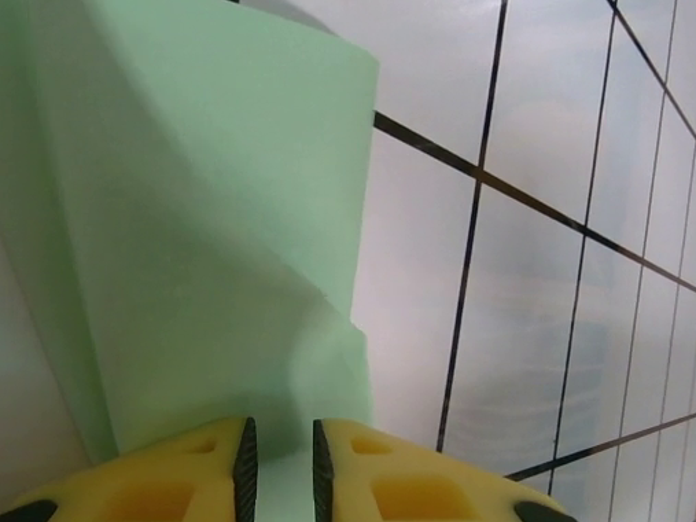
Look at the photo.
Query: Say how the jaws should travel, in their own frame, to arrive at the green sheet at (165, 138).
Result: left 2.0 cm, up 4.9 cm, forward 1.7 cm
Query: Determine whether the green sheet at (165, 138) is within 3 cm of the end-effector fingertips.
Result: no
